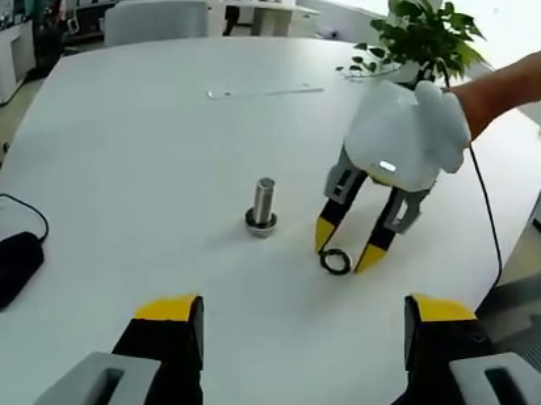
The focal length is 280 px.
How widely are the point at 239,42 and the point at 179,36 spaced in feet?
0.80

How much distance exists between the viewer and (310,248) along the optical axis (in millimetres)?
309

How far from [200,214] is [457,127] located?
0.28 meters

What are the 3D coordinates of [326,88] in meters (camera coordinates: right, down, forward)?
(0.146, -0.304, 0.688)

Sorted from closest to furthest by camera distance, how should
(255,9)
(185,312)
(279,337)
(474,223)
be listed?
(185,312) → (279,337) → (474,223) → (255,9)

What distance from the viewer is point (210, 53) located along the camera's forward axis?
794 millimetres

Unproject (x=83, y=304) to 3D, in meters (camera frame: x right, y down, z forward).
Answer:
(-0.186, 0.104, 0.216)

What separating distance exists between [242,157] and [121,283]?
251mm

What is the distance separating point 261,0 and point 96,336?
3.56 metres

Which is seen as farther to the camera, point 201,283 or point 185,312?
point 201,283

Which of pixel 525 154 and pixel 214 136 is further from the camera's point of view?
pixel 525 154

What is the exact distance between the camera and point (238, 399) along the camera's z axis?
187 millimetres

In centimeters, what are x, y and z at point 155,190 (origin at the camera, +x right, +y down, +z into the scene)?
(-14.9, -1.3, 33.8)

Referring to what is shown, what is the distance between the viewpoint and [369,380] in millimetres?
205

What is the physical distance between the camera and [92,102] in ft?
1.58

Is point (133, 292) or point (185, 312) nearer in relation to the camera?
point (185, 312)

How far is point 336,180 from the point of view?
0.26 meters

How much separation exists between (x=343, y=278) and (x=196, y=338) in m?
0.22

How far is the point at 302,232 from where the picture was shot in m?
0.32

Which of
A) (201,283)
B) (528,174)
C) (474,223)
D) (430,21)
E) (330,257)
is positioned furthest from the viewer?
(430,21)

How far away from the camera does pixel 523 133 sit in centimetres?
87.9

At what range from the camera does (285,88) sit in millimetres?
641

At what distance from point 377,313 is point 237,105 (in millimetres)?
455
